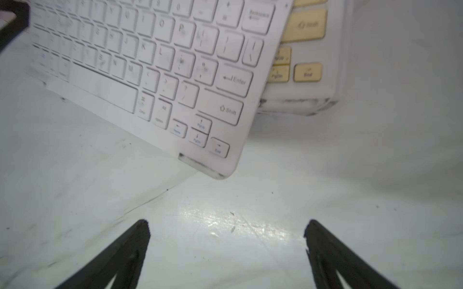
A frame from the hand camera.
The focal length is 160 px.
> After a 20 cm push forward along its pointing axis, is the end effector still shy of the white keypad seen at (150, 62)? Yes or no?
no
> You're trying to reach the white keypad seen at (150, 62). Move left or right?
left
